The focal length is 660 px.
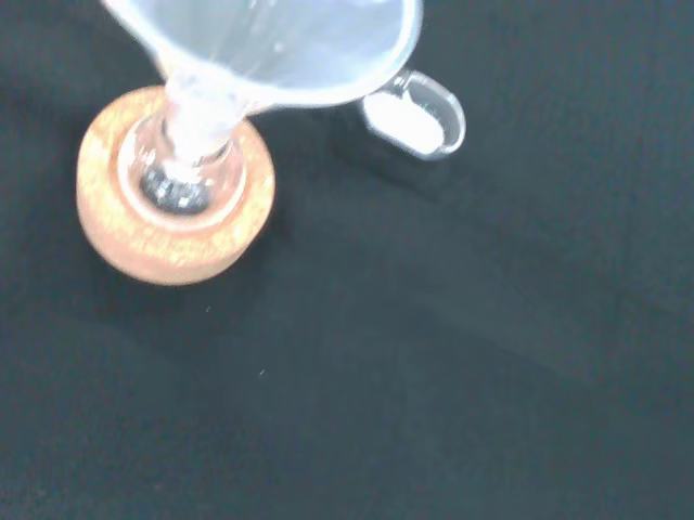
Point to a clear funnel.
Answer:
[271, 49]

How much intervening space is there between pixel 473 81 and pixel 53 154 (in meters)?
0.233

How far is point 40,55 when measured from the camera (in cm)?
29.6

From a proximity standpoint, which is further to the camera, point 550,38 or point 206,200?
point 550,38

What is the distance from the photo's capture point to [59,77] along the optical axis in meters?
0.296

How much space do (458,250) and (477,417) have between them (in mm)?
87

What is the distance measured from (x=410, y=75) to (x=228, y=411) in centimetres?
18.9

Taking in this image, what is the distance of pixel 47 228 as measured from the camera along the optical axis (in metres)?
0.277

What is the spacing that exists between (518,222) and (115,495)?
0.246 m

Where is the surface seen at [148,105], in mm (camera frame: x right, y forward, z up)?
(-85, 279, 65)

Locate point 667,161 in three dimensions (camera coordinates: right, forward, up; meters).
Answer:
(0.207, 0.436, 0.065)

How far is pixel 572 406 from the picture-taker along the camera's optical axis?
353 millimetres

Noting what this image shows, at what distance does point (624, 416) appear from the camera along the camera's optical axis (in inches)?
14.31

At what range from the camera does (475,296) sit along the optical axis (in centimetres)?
34.9

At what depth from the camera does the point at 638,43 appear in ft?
1.501

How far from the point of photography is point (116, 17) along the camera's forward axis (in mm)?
315

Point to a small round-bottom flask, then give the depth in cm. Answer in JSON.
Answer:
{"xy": [183, 183], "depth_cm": 26.0}

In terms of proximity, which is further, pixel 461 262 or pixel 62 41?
pixel 461 262

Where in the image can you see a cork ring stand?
(172, 236)
